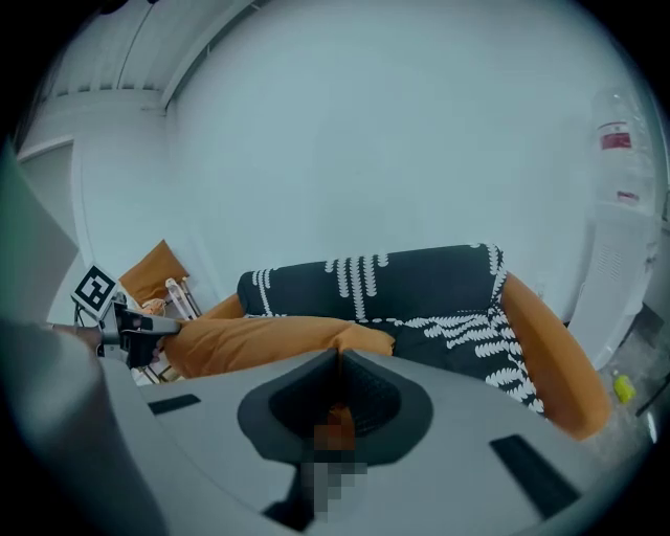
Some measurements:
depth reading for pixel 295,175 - 708 mm
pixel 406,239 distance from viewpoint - 661 mm
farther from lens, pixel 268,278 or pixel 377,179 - pixel 268,278
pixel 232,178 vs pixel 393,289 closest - pixel 393,289
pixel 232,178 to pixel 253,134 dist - 316 mm
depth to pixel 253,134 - 678 mm
